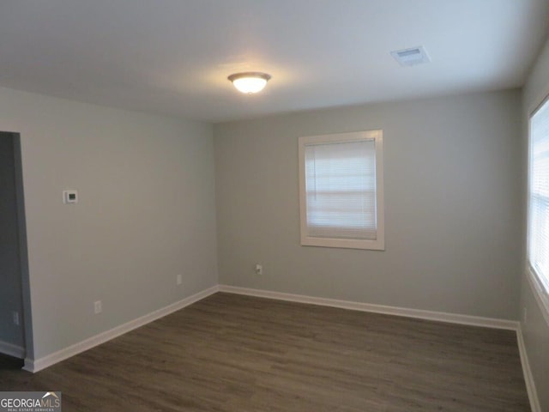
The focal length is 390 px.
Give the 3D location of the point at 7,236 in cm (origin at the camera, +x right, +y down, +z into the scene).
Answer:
(-245, 28, 356)

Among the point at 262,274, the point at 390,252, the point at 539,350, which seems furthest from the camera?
the point at 262,274

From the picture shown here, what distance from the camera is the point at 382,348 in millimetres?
3582

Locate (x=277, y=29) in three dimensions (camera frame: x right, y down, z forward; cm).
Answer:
(2, -95, 210)

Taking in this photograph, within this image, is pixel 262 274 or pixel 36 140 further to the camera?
pixel 262 274

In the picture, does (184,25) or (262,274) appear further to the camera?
(262,274)

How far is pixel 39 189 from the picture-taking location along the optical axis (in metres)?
3.36

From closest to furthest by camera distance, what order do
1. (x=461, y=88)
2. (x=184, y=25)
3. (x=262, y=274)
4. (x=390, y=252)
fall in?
(x=184, y=25) < (x=461, y=88) < (x=390, y=252) < (x=262, y=274)

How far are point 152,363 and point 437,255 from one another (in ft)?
10.0

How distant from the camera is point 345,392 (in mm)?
2865

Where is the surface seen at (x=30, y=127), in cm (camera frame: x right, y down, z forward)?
(-207, -67, 330)

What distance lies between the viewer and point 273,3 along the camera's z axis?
70.7 inches

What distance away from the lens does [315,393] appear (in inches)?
113

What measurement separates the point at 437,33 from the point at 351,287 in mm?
3160

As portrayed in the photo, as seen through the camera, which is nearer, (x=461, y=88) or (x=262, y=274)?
(x=461, y=88)

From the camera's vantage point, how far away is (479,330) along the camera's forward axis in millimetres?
3930

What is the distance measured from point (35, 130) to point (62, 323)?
5.70 ft

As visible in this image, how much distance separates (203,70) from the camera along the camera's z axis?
283cm

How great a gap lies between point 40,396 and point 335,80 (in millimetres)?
3394

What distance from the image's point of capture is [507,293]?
3.90 meters

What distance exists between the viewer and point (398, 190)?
4.34m

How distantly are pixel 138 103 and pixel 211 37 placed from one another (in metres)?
1.99

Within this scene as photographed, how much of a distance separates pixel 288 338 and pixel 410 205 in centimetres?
194
